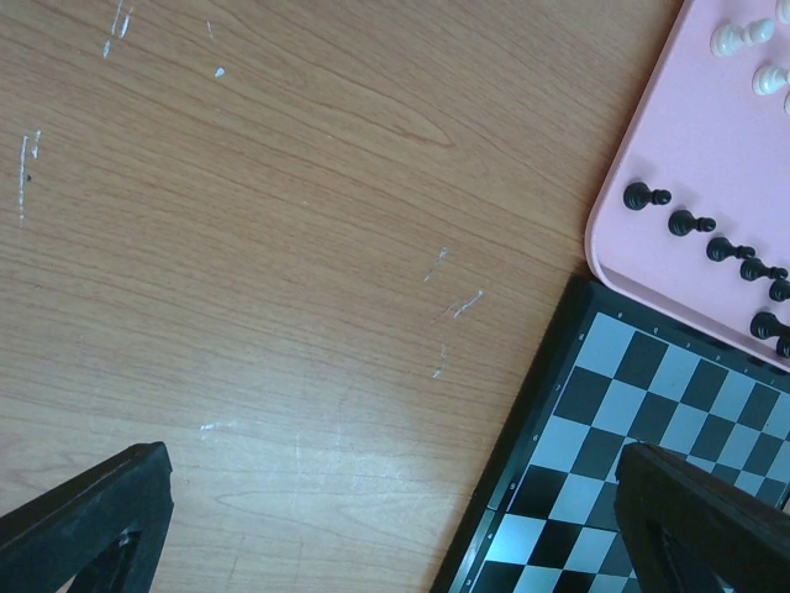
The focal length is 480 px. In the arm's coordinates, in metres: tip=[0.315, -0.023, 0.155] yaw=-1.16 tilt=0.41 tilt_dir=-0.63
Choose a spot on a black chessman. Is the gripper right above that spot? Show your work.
Black chessman: pixel (637, 194)
Going straight down, the gripper lands at: (286, 307)
Offset right in the image ≈ 0.194 m
Offset up in the image ≈ 0.051 m
Image right, in the arm's axes = (cos(yaw), sin(yaw)) = (cos(-1.16), sin(-1.16)) = (0.399, -0.917)
Image up, in the arm's axes = (-sin(yaw), cos(yaw)) = (0.917, 0.399)
Move = offset right · image right + offset up · image up = 0.194 · (0.399, -0.917) + 0.051 · (0.917, 0.399) = (0.124, -0.158) m
Goal = tip + move = (0.315, -0.023) + (0.124, -0.158) = (0.439, -0.181) m
Distance to move = √(0.124² + (-0.158)²) = 0.201 m
Lined up (within 0.02 m)? 0.201 ≥ 0.02, so no
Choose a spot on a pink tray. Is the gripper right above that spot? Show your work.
Pink tray: pixel (706, 141)
Going straight down, the gripper lands at: (286, 307)
Offset right in the image ≈ 0.249 m
Offset up in the image ≈ 0.080 m
Image right, in the arm's axes = (cos(yaw), sin(yaw)) = (cos(-1.16), sin(-1.16)) = (0.399, -0.917)
Image up, in the arm's axes = (-sin(yaw), cos(yaw)) = (0.917, 0.399)
Move = offset right · image right + offset up · image up = 0.249 · (0.399, -0.917) + 0.080 · (0.917, 0.399) = (0.173, -0.196) m
Goal = tip + move = (0.315, -0.023) + (0.173, -0.196) = (0.488, -0.219) m
Distance to move = √(0.173² + (-0.196)²) = 0.261 m
Lined up (within 0.02 m)? 0.261 ≥ 0.02, so no
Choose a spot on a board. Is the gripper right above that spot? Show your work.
Board: pixel (621, 376)
Going straight down, the gripper lands at: (286, 307)
Offset right in the image ≈ 0.192 m
Offset up in the image ≈ -0.055 m
Image right, in the arm's axes = (cos(yaw), sin(yaw)) = (cos(-1.16), sin(-1.16)) = (0.399, -0.917)
Image up, in the arm's axes = (-sin(yaw), cos(yaw)) = (0.917, 0.399)
Move = offset right · image right + offset up · image up = 0.192 · (0.399, -0.917) + (-0.055) · (0.917, 0.399) = (0.026, -0.198) m
Goal = tip + move = (0.315, -0.023) + (0.026, -0.198) = (0.341, -0.221) m
Distance to move = √(0.026² + (-0.198)²) = 0.200 m
Lined up (within 0.02 m)? 0.200 ≥ 0.02, so no
